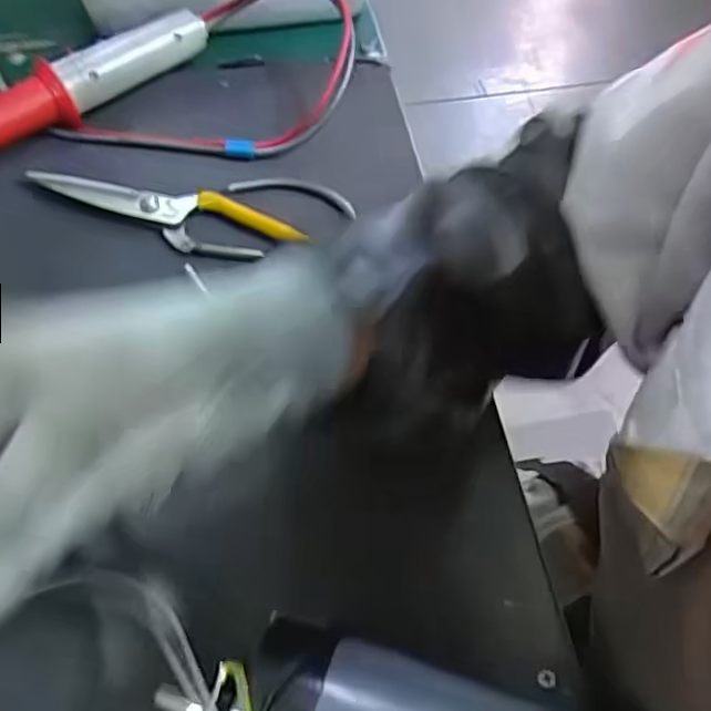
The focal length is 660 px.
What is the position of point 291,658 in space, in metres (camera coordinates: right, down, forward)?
(-0.022, 0.106, 0.230)

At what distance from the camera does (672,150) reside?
0.219 meters

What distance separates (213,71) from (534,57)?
4.962 ft

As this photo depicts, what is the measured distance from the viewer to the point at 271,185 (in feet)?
1.376

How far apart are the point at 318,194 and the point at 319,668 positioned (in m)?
0.282

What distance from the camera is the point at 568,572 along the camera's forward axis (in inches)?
12.81

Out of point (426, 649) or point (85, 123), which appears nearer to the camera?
point (426, 649)

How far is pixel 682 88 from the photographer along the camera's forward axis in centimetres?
21.2

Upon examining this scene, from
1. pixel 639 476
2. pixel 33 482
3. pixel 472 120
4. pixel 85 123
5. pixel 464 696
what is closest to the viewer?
pixel 33 482

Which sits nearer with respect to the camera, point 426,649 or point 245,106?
point 426,649

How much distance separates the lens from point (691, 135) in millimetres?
213

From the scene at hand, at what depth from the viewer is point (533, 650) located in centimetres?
28.8

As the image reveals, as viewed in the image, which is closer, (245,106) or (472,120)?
(245,106)

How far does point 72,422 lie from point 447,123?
1.522 m

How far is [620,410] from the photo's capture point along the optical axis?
0.456m

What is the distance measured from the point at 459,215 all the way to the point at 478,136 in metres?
1.407

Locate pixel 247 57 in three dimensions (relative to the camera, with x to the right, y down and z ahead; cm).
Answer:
(-7.9, -21.9, 48.6)

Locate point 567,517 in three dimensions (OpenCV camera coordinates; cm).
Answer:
(11.4, 8.7, 35.4)

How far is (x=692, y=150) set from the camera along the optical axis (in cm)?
21.6

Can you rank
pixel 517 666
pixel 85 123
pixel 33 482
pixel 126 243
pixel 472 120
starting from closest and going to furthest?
pixel 33 482, pixel 517 666, pixel 126 243, pixel 85 123, pixel 472 120

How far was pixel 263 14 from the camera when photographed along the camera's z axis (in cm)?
49.7

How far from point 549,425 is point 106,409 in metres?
0.363

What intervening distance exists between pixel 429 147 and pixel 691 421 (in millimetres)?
1480
